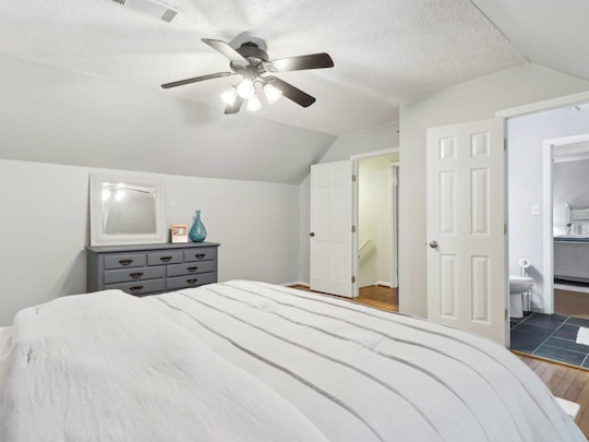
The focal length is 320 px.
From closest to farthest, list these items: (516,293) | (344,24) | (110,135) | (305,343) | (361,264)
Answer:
1. (305,343)
2. (344,24)
3. (110,135)
4. (516,293)
5. (361,264)

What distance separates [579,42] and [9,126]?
420 cm

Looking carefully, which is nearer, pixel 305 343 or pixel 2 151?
pixel 305 343

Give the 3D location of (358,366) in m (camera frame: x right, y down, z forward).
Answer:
(0.19, 0.45, 1.00)

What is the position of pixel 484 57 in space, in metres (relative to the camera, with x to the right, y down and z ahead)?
(1.51, -1.30, 2.64)

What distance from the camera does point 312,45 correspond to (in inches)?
92.6

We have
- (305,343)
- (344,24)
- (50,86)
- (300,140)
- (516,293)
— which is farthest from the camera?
(300,140)

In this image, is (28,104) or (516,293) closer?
(28,104)

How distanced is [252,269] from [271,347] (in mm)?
3809

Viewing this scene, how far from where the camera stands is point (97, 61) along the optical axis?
2478mm

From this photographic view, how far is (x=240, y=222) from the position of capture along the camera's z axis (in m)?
4.73

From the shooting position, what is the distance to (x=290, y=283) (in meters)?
5.42

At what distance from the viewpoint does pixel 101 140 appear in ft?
10.5

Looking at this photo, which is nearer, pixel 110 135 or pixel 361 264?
pixel 110 135

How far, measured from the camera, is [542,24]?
6.25 feet

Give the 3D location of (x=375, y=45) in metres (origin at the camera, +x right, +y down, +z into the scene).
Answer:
(0.59, -1.28, 2.38)

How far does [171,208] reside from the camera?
401cm

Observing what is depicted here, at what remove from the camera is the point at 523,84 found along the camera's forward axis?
9.25 feet

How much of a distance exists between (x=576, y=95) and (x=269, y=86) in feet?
7.73

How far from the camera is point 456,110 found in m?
3.19

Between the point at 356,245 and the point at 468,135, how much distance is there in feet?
6.82

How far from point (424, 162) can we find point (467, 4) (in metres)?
1.64

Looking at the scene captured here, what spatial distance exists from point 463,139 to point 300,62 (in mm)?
1886
